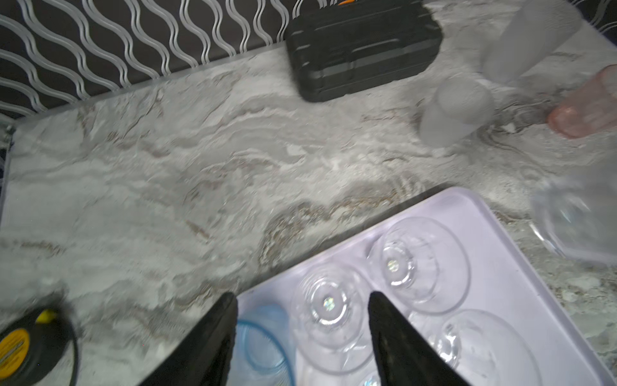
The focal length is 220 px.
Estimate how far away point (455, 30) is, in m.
0.437
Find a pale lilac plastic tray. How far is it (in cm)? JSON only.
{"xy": [508, 291], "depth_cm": 27.2}
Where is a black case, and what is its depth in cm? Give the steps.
Position in the image: (361, 44)
Edges: (291, 64), (435, 22)
Apparent size = sqrt((435 - 291)^2 + (64 - 22)^2) = 150 px
Real size ≈ 24.3 cm
Distance = focal length * real size / apparent size = 220 * 24.3 / 150 = 35.6 cm
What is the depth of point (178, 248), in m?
0.306
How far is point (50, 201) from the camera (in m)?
0.337
